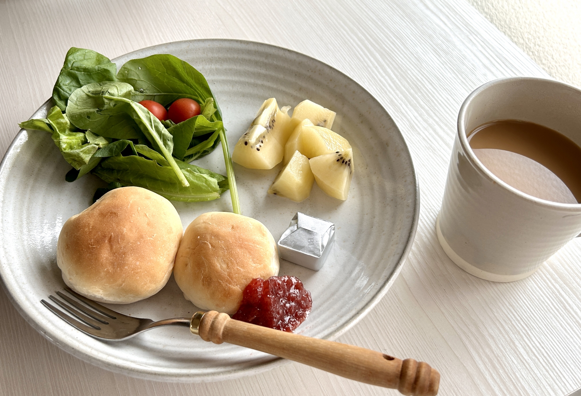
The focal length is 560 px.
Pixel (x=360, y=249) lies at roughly 12.4 inches from the camera.
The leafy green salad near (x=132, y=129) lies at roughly 14.0 inches from the camera.
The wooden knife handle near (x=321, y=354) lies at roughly 9.4 inches from the camera.
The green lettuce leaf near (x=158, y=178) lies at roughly 13.6 inches from the camera.
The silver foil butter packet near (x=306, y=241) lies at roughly 11.9 inches from the camera.
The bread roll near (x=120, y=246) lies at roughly 11.4 inches from the camera.
